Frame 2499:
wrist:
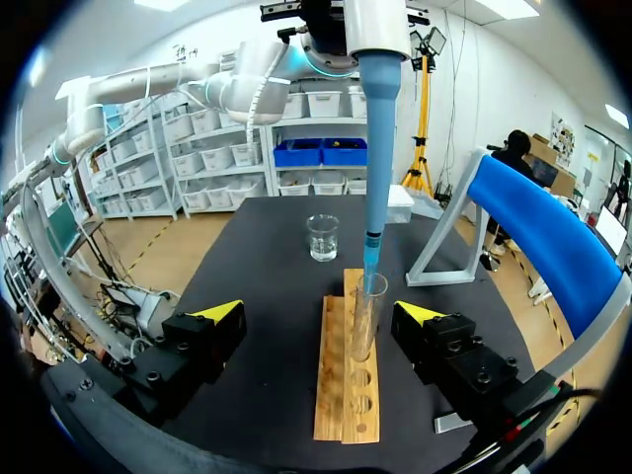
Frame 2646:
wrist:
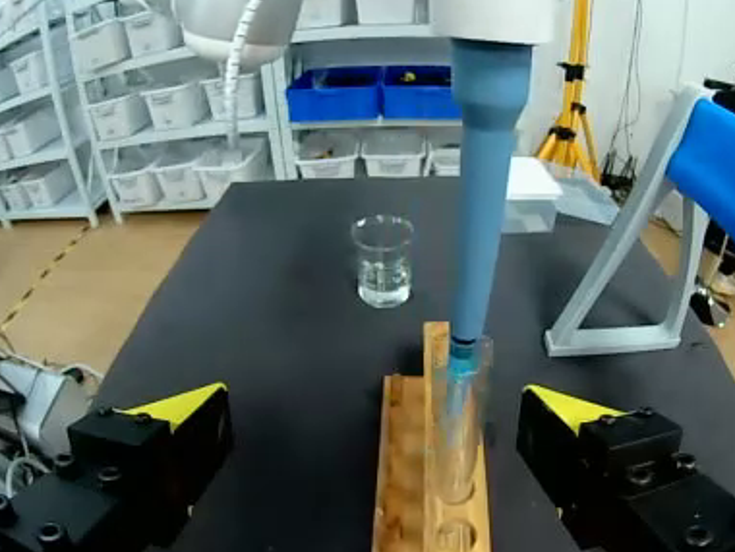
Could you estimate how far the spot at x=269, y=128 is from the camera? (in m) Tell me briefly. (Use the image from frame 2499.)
Maybe 1.63 m.
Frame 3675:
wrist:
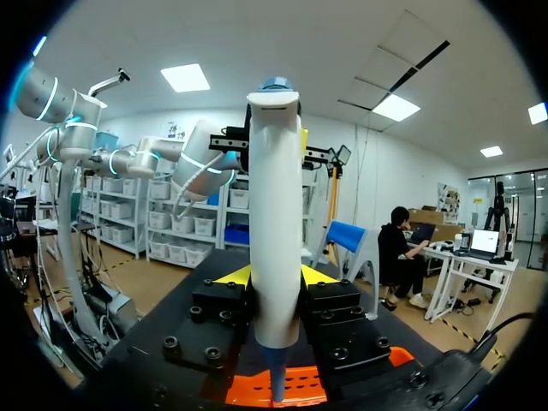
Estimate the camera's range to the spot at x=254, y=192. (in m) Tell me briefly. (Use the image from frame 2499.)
Approximately 1.99 m.
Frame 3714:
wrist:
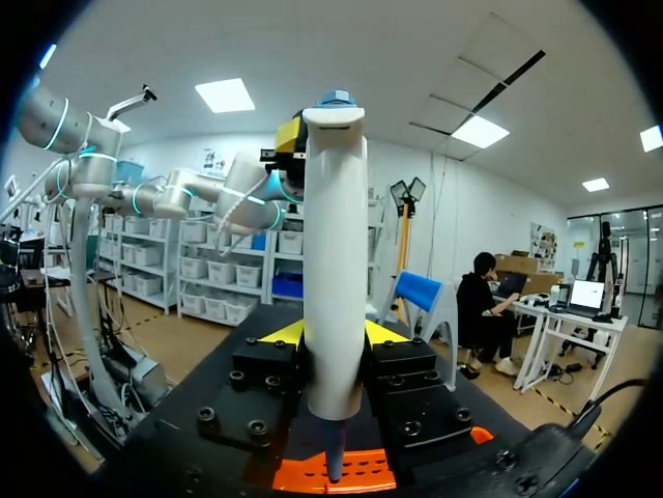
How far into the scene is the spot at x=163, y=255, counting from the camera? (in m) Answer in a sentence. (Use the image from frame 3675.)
The spot at x=163, y=255 sits about 2.09 m away.
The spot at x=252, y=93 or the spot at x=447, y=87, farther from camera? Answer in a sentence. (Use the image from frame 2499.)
I'd go with the spot at x=447, y=87.
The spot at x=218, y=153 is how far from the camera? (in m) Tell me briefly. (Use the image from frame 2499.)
1.76 m or so.
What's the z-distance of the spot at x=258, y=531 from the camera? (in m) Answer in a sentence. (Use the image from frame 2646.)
The spot at x=258, y=531 sits about 0.26 m away.
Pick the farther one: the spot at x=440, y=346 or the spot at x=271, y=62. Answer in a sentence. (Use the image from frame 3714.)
It's the spot at x=440, y=346.
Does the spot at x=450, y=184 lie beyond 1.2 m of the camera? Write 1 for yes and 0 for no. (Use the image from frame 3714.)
1
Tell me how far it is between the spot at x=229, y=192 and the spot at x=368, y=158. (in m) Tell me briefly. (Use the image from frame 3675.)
Looks like 2.42 m.
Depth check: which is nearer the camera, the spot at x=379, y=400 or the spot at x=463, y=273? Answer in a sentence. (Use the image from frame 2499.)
The spot at x=379, y=400 is closest.
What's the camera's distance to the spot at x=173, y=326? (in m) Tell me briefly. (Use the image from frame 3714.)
1.83 m.
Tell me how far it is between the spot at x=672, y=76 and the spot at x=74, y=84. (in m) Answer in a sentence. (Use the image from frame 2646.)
The distance is about 3.79 m.
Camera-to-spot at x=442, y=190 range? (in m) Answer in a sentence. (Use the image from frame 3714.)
I'd say 2.88 m.
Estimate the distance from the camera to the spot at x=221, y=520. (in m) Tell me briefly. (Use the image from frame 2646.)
Somewhere near 0.26 m.
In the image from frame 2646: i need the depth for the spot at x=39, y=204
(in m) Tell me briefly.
Estimated at 2.22 m.
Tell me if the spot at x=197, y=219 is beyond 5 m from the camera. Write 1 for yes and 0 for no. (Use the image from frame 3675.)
0
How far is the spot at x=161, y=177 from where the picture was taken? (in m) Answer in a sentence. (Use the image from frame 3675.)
The camera is 2.41 m from the spot at x=161, y=177.
